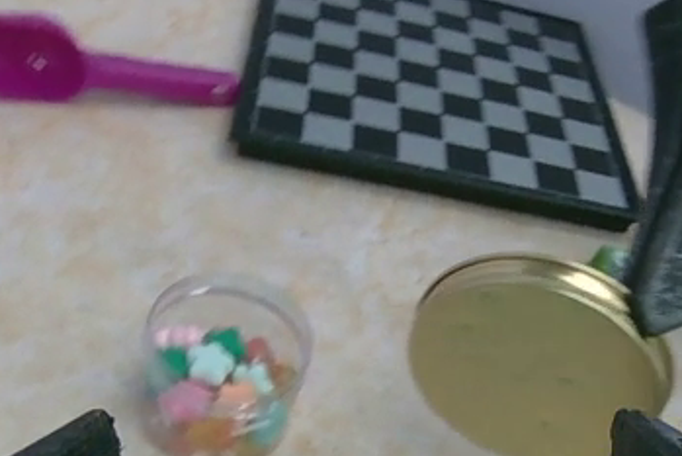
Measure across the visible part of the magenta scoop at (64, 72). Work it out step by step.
True span: about 4.9 cm
Edge pixels: (64, 99), (66, 29)
Span in pixels = sqrt((66 - 64)^2 + (99 - 29)^2) = 70 px
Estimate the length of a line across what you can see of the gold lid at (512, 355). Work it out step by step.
True span: about 8.2 cm
Edge pixels: (410, 336), (671, 385)
Span in pixels = sqrt((671 - 410)^2 + (385 - 336)^2) = 266 px
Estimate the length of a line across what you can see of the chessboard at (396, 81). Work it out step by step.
True span: about 31.0 cm
Edge pixels: (250, 50), (613, 128)
Span in pixels = sqrt((613 - 250)^2 + (128 - 50)^2) = 371 px
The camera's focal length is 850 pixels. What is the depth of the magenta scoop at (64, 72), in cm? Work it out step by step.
Depth = focal length * true span / span in pixels = 850 * 4.9 / 70 = 59.5 cm
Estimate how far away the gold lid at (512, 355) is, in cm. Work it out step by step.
Depth = focal length * true span / span in pixels = 850 * 8.2 / 266 = 26.2 cm
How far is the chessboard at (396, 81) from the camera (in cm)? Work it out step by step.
Depth = focal length * true span / span in pixels = 850 * 31.0 / 371 = 71.0 cm
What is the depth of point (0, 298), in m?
0.475
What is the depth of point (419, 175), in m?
0.613
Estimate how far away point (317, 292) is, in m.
0.536
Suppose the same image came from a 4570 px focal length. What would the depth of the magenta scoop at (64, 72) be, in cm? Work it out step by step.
Depth = focal length * true span / span in pixels = 4570 * 4.9 / 70 = 319.9 cm
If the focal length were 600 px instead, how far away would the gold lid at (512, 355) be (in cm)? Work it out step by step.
Depth = focal length * true span / span in pixels = 600 * 8.2 / 266 = 18.5 cm
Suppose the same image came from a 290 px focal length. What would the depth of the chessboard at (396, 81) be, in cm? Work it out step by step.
Depth = focal length * true span / span in pixels = 290 * 31.0 / 371 = 24.2 cm
